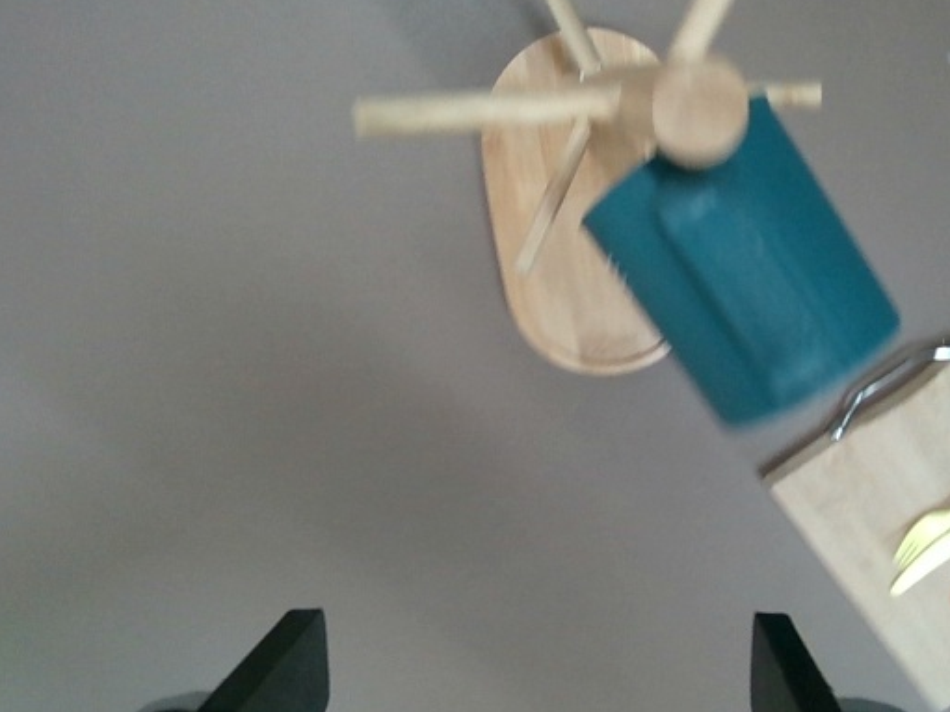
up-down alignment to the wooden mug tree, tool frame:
5.5 inches up
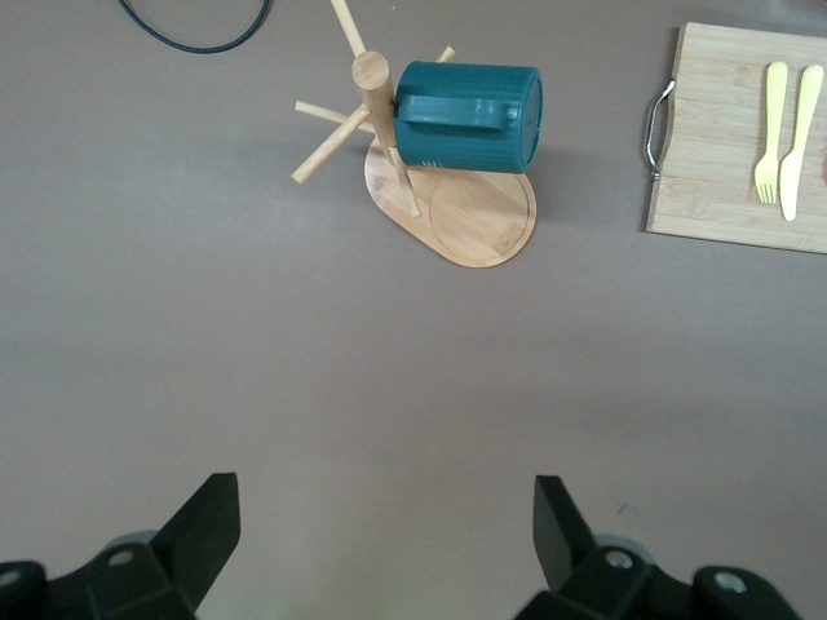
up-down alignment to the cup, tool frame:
7.2 inches up
